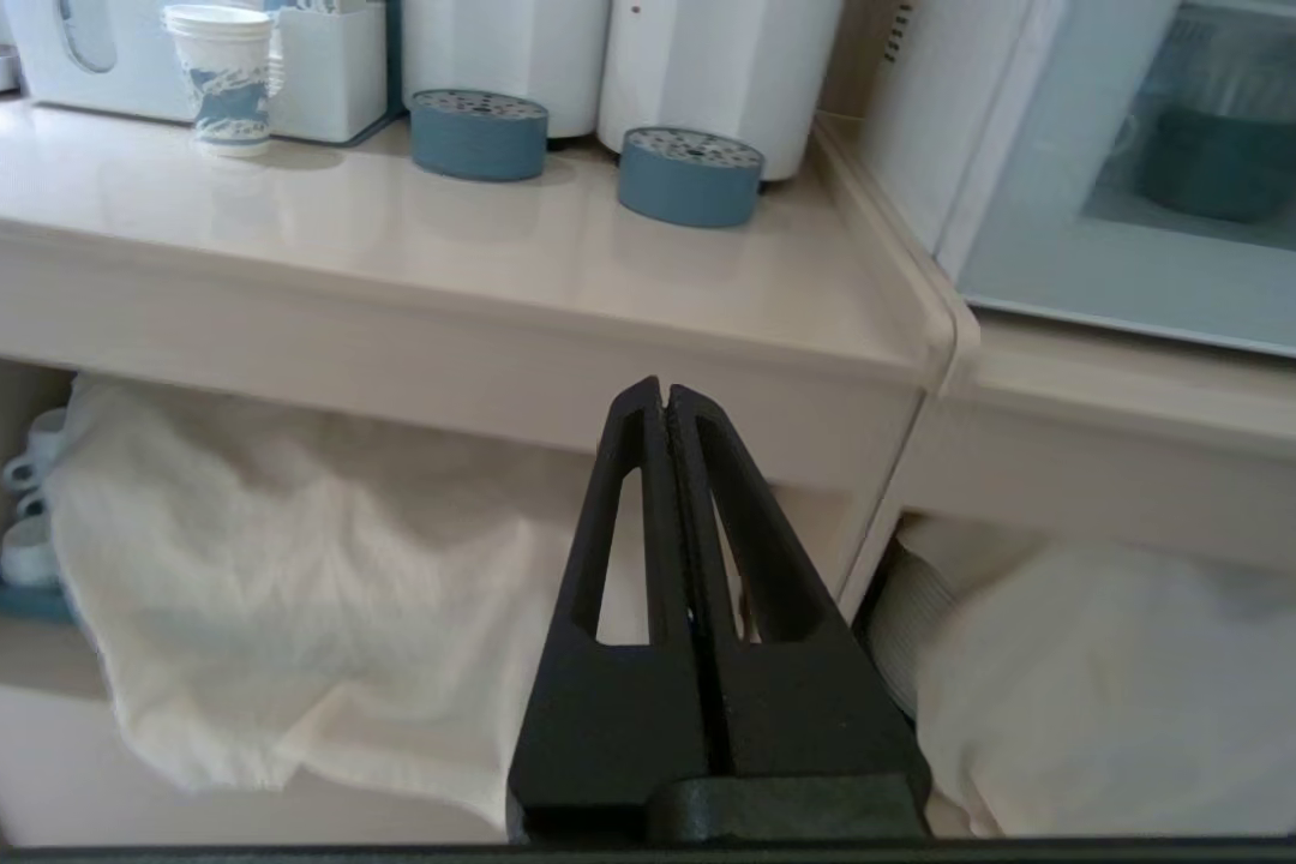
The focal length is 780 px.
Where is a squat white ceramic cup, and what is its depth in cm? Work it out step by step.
Position in the image: (28, 562)
Opposite edges: (29, 517), (29, 587)
Span in the image = 587 - 517 = 70 px
Physical span ~ 7.2 cm
Distance from the camera = focal length * physical span / span in the image = 780 * 7.2 / 70 = 80.2 cm
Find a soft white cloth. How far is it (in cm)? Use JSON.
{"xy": [311, 553], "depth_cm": 73.8}
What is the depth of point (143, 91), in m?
0.658
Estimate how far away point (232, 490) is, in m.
0.760
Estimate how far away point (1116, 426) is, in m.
0.464
